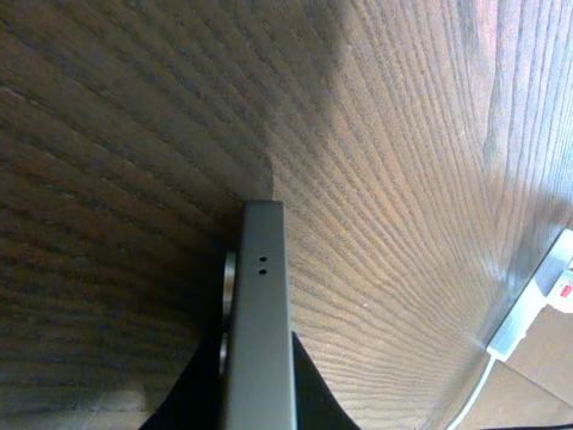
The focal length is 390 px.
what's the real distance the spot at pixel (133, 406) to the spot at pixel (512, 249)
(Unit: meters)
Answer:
Approximately 0.361 m.
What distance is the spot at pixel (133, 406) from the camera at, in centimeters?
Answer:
Its depth is about 8.3 cm.
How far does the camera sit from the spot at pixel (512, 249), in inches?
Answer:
Somewhere near 14.1 in.
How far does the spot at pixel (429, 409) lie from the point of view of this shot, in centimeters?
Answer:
The depth is 45.0 cm.
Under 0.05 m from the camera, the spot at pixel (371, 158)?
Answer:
Nope.
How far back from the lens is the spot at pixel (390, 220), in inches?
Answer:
The camera is 5.5 in from the spot at pixel (390, 220).
